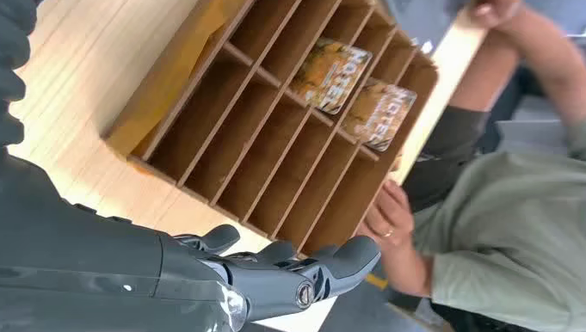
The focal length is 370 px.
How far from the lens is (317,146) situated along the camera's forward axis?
275 mm

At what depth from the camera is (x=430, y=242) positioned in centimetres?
87.1

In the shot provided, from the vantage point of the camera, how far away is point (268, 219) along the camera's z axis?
0.271 meters

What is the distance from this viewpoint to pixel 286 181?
0.278 meters

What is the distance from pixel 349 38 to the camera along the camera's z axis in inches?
10.79

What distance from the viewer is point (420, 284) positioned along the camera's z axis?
73.6 centimetres

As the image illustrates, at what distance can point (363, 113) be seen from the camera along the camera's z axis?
0.933 ft

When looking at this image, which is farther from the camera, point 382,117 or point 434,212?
point 434,212

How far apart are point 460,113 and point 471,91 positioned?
0.048 m

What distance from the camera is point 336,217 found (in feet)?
0.978

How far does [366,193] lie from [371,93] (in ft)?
0.256

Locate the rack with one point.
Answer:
(263, 112)

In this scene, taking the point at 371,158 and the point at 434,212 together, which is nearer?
the point at 371,158

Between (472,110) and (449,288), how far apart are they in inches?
14.06

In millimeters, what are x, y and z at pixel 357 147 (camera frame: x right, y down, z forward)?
(48, -14, 281)

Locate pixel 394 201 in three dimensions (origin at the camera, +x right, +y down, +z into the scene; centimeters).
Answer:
(13.8, 4.8, 50.8)

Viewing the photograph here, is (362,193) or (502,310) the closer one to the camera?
(362,193)

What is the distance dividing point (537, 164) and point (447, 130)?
202 mm
